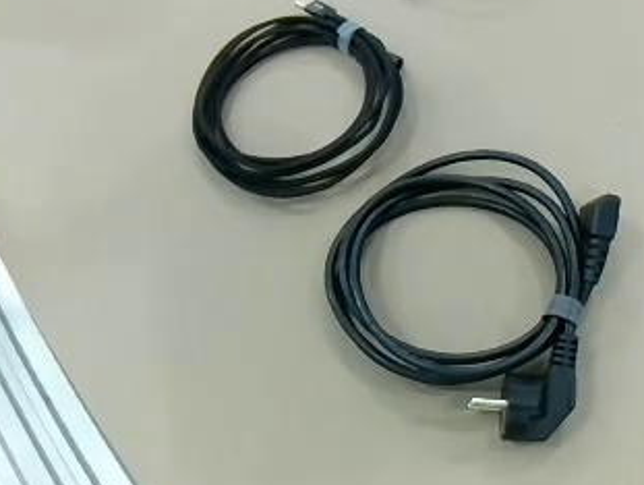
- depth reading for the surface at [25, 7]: 67 centimetres
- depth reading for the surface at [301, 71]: 54 centimetres
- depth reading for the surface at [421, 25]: 54 centimetres
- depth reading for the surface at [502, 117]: 49 centimetres
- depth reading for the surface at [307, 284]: 46 centimetres
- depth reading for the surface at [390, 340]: 41 centimetres
